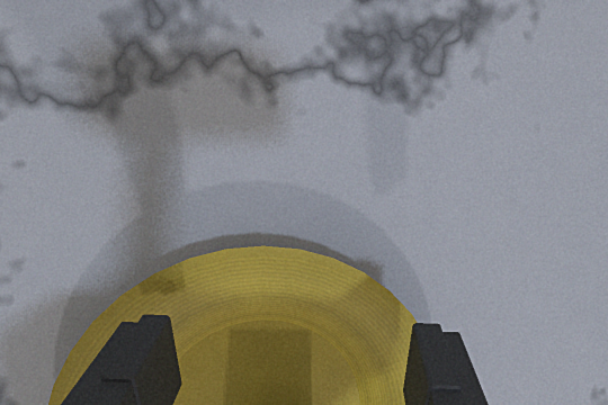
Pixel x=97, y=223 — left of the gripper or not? yes
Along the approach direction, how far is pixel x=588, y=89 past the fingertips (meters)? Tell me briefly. Only counting the approach direction, pixel x=588, y=89 is forward of the fingertip plane by 0.085 m.
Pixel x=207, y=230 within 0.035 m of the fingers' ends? no
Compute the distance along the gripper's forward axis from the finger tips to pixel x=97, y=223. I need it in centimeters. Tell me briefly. The approach-axis offset between the TCP and pixel x=97, y=223 is 3.9 cm.
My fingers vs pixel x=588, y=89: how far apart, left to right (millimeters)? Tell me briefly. The side offset from the fingertips to pixel x=588, y=89 works out to 118 mm right.
